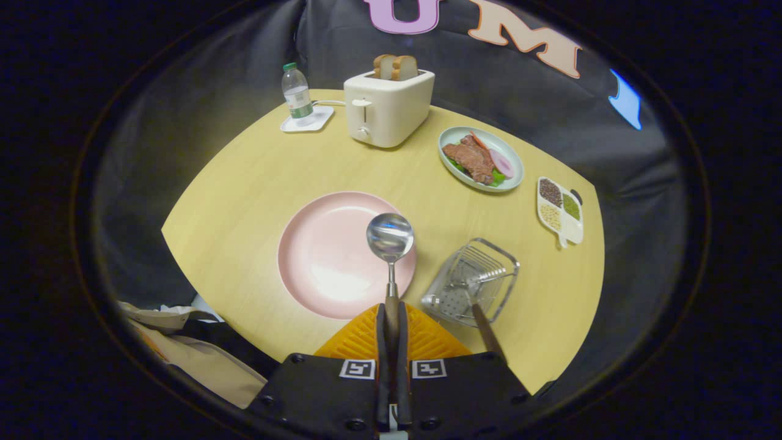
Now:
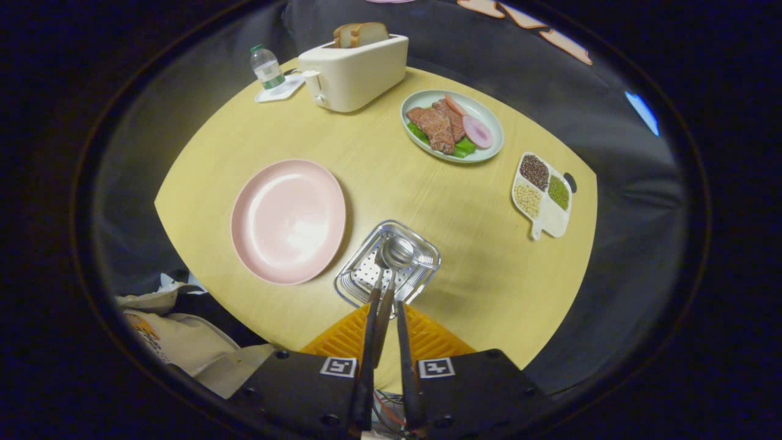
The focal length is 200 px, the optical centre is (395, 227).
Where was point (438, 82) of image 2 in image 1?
[457, 119]
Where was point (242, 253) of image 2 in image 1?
[291, 288]
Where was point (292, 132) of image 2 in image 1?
[333, 165]
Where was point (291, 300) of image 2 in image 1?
hidden
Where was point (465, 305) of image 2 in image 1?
[521, 314]
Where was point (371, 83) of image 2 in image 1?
[409, 120]
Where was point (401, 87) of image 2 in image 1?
[427, 124]
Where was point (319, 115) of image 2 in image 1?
[357, 150]
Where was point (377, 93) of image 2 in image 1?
[412, 130]
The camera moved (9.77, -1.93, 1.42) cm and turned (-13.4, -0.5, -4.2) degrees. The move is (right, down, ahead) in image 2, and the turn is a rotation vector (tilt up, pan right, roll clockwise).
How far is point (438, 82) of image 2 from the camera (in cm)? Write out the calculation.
In image 1: (457, 119)
Lens distortion: too large to triangulate
Depth by eye ≈ 36.7 cm
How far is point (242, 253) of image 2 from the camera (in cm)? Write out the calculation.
In image 1: (291, 288)
Lens distortion: too large to triangulate
Depth by eye ≈ 25.7 cm
